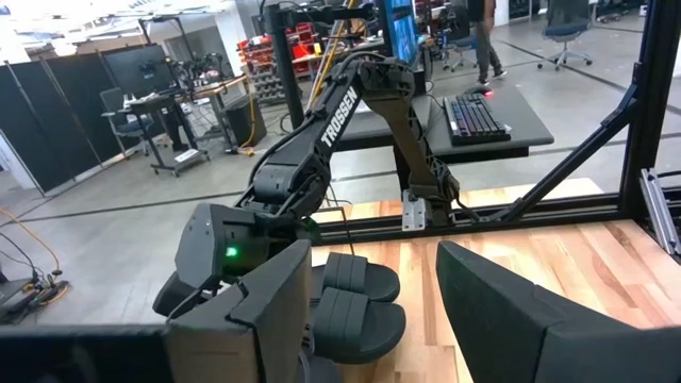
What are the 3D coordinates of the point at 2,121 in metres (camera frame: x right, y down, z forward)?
(-4.109, -0.880, 4.118)

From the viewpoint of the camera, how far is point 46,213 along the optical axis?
4.071 meters

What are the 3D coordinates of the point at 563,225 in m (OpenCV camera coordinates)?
(0.446, 0.061, 0.693)

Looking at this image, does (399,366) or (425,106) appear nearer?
(399,366)

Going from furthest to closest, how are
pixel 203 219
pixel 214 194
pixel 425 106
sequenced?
pixel 214 194
pixel 425 106
pixel 203 219

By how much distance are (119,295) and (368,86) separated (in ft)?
8.402

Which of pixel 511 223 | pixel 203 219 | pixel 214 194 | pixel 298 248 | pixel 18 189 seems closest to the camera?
pixel 298 248

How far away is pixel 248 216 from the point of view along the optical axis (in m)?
0.331

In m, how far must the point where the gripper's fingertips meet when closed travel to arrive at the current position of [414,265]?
0.607

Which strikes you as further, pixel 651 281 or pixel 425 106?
pixel 425 106

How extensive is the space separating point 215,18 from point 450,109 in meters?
4.982

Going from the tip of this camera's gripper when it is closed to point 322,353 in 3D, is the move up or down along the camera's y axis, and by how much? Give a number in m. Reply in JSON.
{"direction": "down", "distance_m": 0.198}

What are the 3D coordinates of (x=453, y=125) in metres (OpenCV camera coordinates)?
(0.344, -0.218, 1.073)

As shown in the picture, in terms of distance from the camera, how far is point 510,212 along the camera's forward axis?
0.706 m

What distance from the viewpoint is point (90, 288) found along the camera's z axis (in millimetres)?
2474

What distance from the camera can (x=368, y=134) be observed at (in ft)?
3.417

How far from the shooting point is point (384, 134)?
1023 mm

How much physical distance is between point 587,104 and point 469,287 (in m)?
4.055

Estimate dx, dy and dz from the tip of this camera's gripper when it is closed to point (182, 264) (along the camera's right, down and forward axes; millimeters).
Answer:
(-163, 47, 217)

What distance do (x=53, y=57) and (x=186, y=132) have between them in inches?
77.18

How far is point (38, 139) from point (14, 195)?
97.1 centimetres

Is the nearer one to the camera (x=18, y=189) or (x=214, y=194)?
(x=214, y=194)

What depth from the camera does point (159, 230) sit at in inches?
120.72

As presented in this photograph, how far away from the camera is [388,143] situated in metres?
1.035

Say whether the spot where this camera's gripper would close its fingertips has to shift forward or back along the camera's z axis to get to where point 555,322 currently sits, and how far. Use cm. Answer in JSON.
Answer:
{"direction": "back", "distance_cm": 5.1}

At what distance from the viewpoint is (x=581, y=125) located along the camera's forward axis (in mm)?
2953

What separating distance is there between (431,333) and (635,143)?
49.7cm
